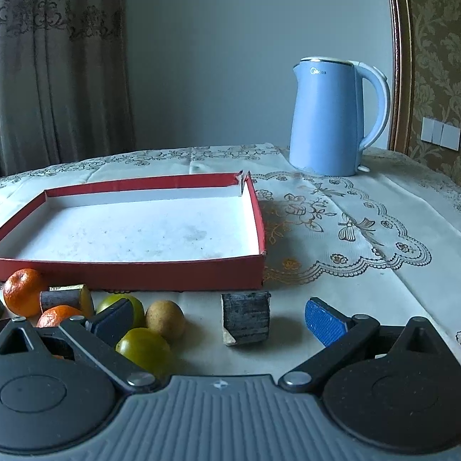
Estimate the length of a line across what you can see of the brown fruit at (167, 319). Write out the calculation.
Actual size ≈ 3.0 cm
Edges: (149, 306), (184, 332)
Size in pixels = √((184 − 149)² + (332 − 306)²) = 44 px
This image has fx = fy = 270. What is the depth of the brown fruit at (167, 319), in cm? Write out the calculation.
Distance = focal length × actual size / size in pixels = 270 × 3.0 / 44 = 18.4 cm
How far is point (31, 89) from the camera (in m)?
0.68
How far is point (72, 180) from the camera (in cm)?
48.9
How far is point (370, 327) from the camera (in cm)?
7.9
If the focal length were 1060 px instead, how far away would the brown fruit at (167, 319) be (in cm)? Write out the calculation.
Distance = focal length × actual size / size in pixels = 1060 × 3.0 / 44 = 72.3 cm
